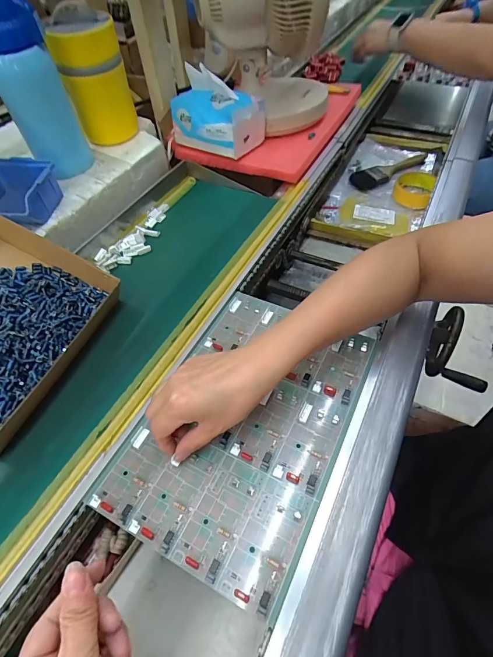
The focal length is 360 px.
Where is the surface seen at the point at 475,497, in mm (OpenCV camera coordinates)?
(175, 129, 278)

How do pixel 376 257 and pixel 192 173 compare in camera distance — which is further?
pixel 192 173

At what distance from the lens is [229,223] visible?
54.7 cm

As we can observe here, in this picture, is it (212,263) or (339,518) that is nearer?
(339,518)

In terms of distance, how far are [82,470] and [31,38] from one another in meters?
0.49

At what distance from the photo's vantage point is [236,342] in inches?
16.93

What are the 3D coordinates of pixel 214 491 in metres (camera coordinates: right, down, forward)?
(-0.029, 0.147, 0.327)

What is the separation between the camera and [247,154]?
597 mm

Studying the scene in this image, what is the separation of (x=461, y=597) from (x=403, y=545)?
3.80 inches

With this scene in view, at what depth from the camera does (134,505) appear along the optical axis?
12.71 inches

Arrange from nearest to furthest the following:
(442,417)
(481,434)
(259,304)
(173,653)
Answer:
(481,434) → (173,653) → (259,304) → (442,417)

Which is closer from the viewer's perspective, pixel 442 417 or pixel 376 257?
pixel 376 257

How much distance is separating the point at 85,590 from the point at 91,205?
469 millimetres

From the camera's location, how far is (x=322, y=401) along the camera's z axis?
0.38 metres

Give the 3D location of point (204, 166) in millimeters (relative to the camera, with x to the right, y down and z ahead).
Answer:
(-72, -277, 621)

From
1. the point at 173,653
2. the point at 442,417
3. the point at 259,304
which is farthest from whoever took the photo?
the point at 442,417

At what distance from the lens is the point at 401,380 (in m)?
0.38

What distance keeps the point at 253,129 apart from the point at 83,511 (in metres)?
0.58

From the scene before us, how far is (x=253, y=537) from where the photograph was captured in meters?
0.30

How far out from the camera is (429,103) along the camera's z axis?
90.9 centimetres

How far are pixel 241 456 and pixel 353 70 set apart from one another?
2.993ft

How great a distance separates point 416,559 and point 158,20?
0.81 metres

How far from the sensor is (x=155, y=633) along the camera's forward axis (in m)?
0.35
